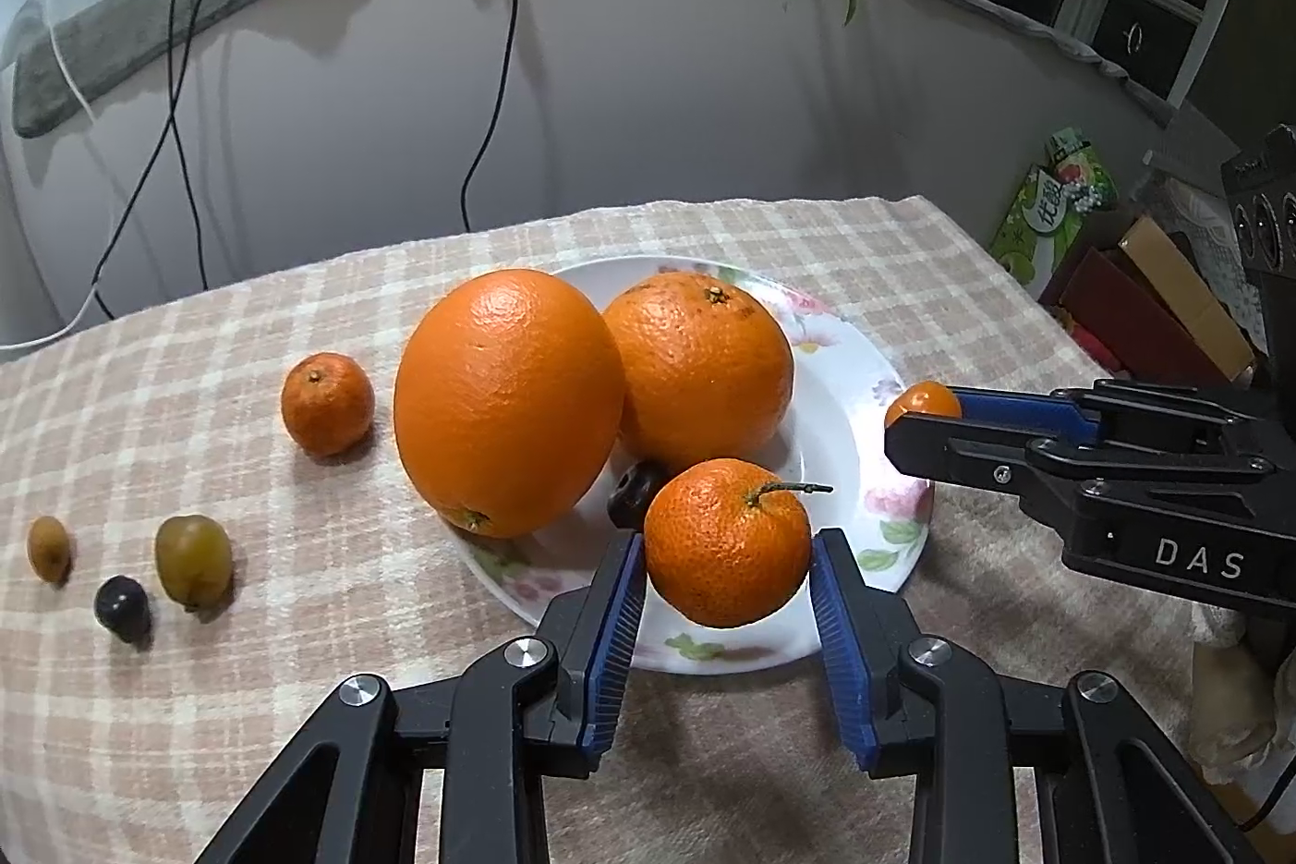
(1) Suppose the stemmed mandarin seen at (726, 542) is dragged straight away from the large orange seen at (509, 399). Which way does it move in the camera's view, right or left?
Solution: right
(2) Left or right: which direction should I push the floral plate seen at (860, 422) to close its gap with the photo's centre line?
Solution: left
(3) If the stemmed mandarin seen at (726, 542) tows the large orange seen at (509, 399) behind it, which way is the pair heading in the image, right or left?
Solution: right
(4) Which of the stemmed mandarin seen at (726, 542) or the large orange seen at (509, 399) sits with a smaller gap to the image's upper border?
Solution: the large orange
